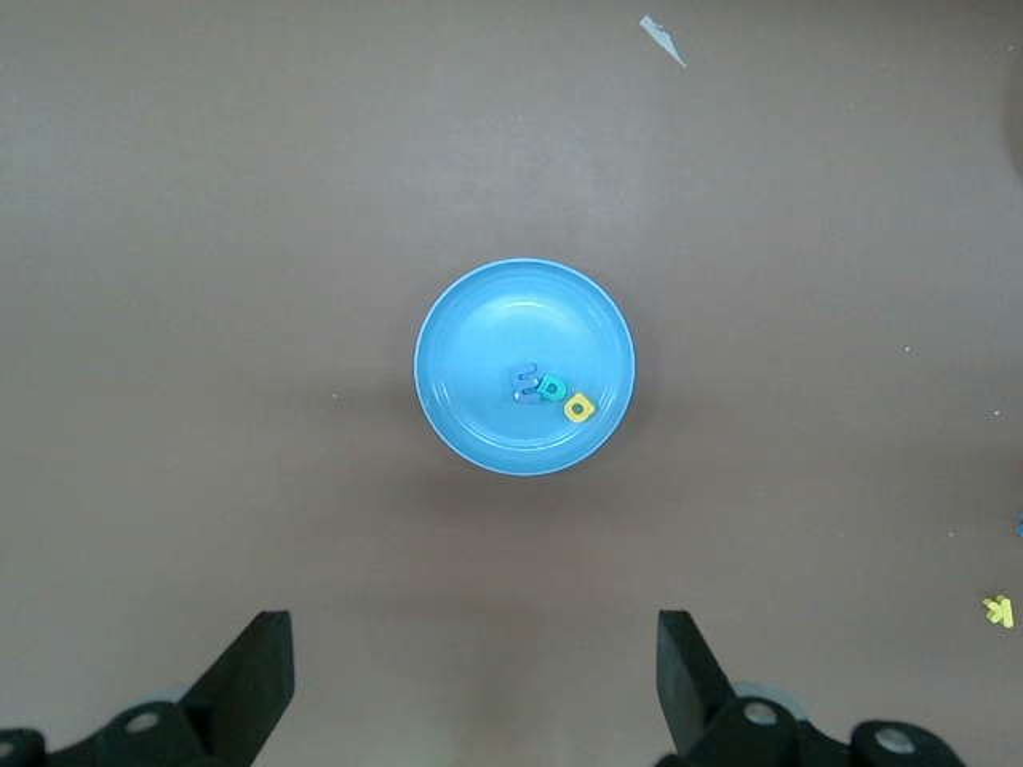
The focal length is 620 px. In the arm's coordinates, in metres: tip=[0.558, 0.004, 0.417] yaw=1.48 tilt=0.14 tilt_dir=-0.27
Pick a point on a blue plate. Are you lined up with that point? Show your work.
Blue plate: at (520, 315)
Going straight down, the gripper lands at: (516, 357)
Gap right in the picture ≈ 0.005 m
Gap up in the picture ≈ 0.038 m
Picture right, in the arm's axes = (cos(yaw), sin(yaw)) = (cos(1.48), sin(1.48)) = (0.091, 0.996)
Picture up, in the arm's axes = (-sin(yaw), cos(yaw)) = (-0.996, 0.091)
Move = gap right × picture right + gap up × picture up = 0.005 × (0.091, 0.996) + 0.038 × (-0.996, 0.091) = (-0.037, 0.008) m
Target = tip + move = (0.558, 0.004) + (-0.037, 0.008) = (0.521, 0.012) m
Distance to move = √((-0.037)² + 0.008²) = 0.038 m
Lined up (within 0.02 m)? 0.038 ≥ 0.02, so no
